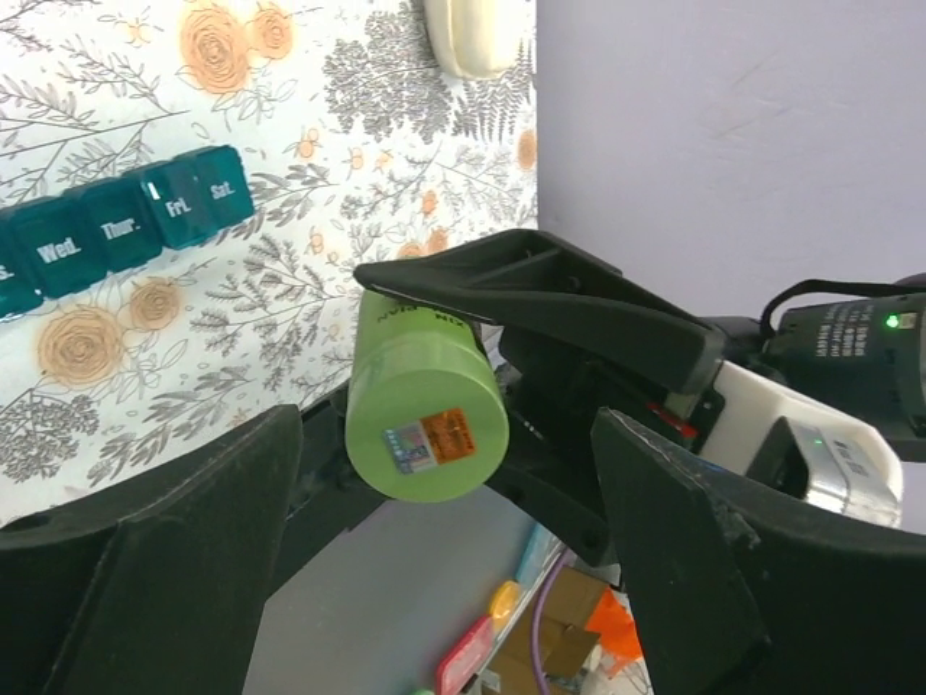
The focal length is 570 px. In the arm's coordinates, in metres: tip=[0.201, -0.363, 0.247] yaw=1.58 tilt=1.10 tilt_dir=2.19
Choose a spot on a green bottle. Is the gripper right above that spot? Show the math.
Green bottle: pixel (426, 430)
Where the gripper would land: (379, 402)
Gap right in the image ≈ 0.011 m
Gap up in the image ≈ -0.011 m
Image right, in the arm's axes = (cos(yaw), sin(yaw)) = (cos(1.58), sin(1.58)) = (-0.009, 1.000)
Image up, in the arm's axes = (-sin(yaw), cos(yaw)) = (-1.000, -0.009)
Move = gap right × image right + gap up × image up = 0.011 × (-0.009, 1.000) + (-0.011) × (-1.000, -0.009) = (0.011, 0.011) m
Target = tip + move = (0.201, -0.363) + (0.011, 0.011) = (0.212, -0.352) m
Distance to move = √(0.011² + 0.011²) = 0.016 m
Lined up (within 0.02 m)? 0.016 < 0.02, so yes
